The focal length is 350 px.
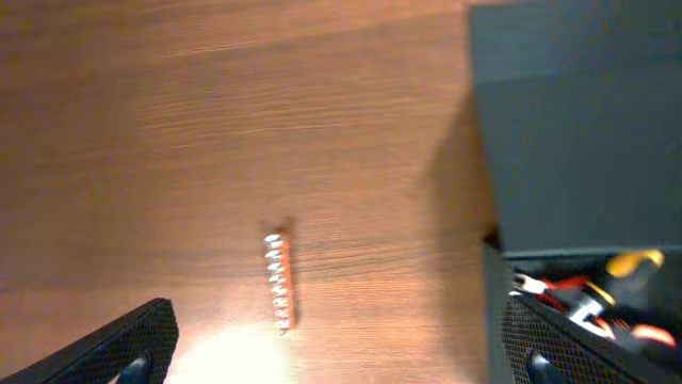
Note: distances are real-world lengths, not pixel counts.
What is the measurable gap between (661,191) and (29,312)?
0.729 metres

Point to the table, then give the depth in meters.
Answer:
[213,127], 0.407 meters

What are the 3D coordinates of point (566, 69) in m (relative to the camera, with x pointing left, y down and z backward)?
(-0.226, -0.123, -0.344)

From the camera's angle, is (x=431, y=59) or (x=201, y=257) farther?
(x=201, y=257)

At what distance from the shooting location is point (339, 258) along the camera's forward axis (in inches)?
15.49

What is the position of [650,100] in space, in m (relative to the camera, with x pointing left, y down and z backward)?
(-0.289, -0.086, -0.321)

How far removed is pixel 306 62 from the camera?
38.5 cm

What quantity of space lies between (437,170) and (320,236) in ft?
0.488

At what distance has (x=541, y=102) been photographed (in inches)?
13.51

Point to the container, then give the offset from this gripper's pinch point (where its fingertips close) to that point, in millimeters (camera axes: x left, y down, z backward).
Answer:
(581,139), offset (-220, -83, -219)

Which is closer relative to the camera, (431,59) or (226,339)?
(431,59)

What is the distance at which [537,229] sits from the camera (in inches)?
11.35

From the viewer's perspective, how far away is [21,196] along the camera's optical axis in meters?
0.455

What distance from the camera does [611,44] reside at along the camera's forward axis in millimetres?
336

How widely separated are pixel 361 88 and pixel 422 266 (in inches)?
8.09

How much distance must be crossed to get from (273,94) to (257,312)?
256 millimetres

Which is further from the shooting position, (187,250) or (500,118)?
(187,250)

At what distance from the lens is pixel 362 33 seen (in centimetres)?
37.3

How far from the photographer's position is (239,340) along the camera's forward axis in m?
0.420
